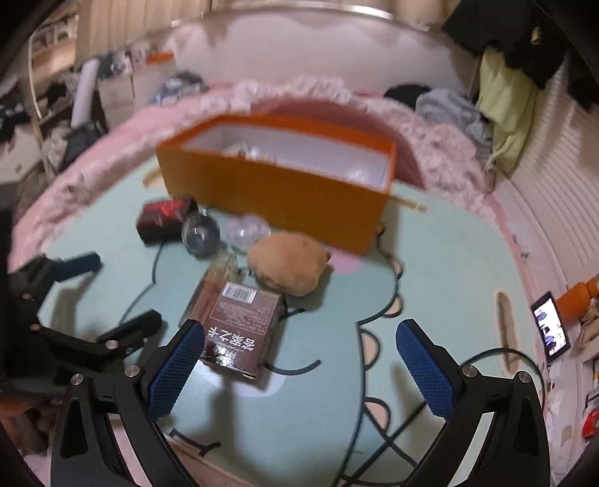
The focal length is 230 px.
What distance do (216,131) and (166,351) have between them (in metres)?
0.303

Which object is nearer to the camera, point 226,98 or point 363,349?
point 363,349

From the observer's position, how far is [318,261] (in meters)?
0.158

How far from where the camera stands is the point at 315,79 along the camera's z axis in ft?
2.419

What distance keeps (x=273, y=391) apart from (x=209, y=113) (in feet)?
2.384

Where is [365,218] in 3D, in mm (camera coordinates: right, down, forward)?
(50, -28, 169)

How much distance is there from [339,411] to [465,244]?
0.234 m

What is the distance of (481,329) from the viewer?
15.3 centimetres

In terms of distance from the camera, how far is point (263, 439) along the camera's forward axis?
0.328 feet

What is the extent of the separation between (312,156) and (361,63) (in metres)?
1.131

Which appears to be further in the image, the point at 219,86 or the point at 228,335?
the point at 219,86

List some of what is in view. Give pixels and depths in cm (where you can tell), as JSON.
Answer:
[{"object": "phone", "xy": [550, 330]}, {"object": "clear plastic lid", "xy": [246, 230]}, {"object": "cable", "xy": [407, 421]}, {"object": "brown carton", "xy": [239, 330], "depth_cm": 12.6}, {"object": "orange box", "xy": [273, 187], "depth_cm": 17.9}, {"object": "metal funnel", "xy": [200, 233], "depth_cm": 17.3}]

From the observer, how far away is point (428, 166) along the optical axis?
0.484m

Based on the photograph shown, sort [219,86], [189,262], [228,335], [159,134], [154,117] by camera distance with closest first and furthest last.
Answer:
[228,335]
[189,262]
[159,134]
[154,117]
[219,86]

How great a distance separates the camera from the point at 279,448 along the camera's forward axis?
0.319 ft

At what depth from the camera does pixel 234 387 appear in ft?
0.395

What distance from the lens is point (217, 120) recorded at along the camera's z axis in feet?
0.884

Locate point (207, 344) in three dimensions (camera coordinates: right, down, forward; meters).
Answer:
(-0.052, 0.052, 0.118)
